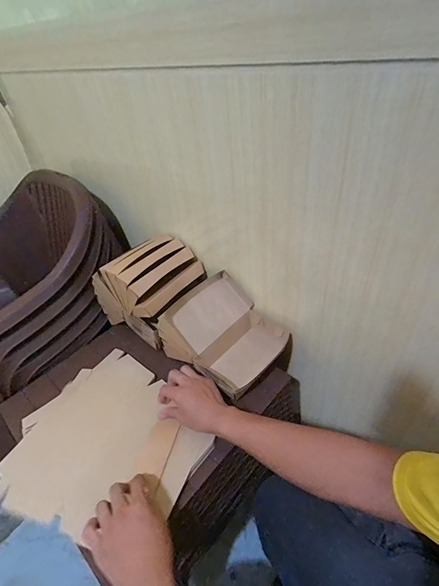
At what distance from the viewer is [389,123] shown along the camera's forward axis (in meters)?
0.38

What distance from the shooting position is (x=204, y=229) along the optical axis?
0.70 meters

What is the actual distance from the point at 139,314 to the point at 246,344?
0.25m

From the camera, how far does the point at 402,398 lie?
0.60 metres

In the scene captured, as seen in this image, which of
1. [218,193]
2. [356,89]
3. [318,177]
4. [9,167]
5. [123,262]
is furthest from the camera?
[9,167]

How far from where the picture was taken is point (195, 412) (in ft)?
1.79

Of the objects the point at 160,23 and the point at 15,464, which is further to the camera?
the point at 15,464

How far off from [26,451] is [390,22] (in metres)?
0.80

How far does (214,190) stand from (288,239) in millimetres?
175

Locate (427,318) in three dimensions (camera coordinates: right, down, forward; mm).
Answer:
(311, 38, 483)

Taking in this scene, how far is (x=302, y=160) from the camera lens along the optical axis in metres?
0.48

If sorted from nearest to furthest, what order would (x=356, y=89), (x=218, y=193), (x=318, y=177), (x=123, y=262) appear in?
(x=356, y=89) < (x=318, y=177) < (x=218, y=193) < (x=123, y=262)

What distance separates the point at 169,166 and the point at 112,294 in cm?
30.5

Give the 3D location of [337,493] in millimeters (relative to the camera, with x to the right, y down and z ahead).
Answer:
(151, 255, 411)

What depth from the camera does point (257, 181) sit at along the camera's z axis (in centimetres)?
55.0

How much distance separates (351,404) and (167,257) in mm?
519

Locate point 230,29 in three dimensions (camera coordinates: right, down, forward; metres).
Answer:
(0.015, -0.362, 0.442)

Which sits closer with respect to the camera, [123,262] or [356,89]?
[356,89]

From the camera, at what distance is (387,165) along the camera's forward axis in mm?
398

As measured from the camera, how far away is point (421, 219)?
40.3 cm

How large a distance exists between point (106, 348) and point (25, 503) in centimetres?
34.8

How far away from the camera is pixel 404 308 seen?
49.9cm

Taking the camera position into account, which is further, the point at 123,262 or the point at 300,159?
the point at 123,262
